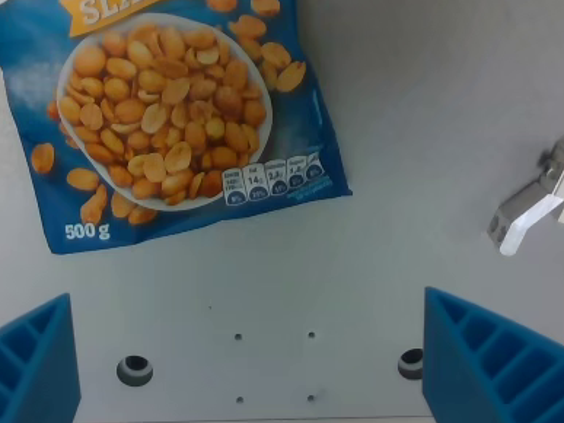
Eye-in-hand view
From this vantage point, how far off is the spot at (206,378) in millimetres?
454 millimetres
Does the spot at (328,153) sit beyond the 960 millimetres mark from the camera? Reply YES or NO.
NO
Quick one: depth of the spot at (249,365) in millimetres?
453 millimetres
